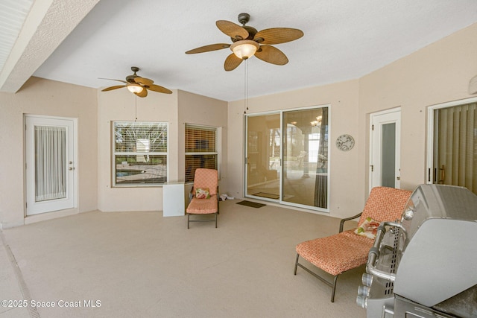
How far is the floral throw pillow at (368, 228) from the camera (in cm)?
255.7
